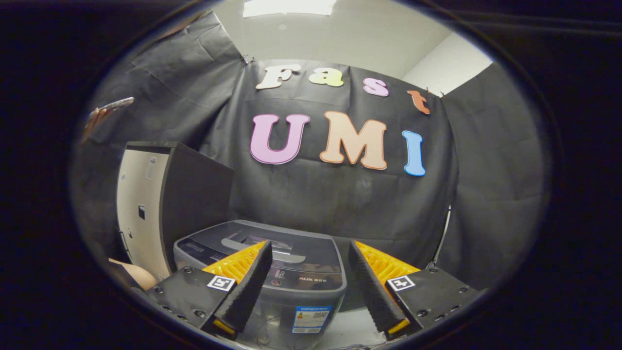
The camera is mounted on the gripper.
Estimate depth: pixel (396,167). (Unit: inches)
approx. 27.7 inches
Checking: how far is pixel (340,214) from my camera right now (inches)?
approx. 26.6 inches
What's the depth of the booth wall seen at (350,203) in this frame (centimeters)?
approx. 68.1 centimeters
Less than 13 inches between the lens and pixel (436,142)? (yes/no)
no
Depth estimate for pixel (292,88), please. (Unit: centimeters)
approx. 75.0 centimeters
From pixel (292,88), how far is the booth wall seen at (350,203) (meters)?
approx. 0.774 meters
